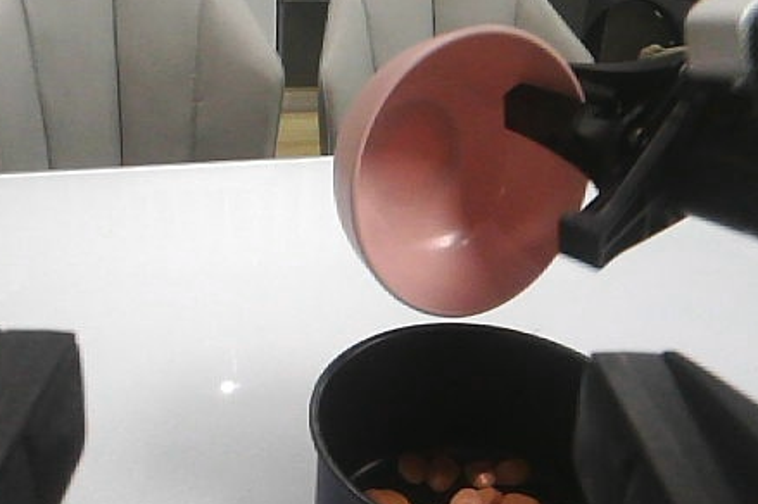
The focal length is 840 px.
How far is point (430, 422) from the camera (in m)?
0.490
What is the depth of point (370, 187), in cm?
38.8
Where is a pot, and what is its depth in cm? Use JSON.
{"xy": [477, 392], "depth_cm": 48.0}
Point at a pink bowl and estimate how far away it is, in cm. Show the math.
Pixel: (454, 204)
Edge pixels: (452, 33), (468, 314)
Span in pixels = √((468 − 452)² + (314 − 33)²) = 281 px
Physical span ≈ 12.6 cm
Distance from the camera = focal length × physical span ÷ span in pixels = 840 × 12.6 ÷ 281 = 37.7 cm
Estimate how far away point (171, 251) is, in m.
0.735
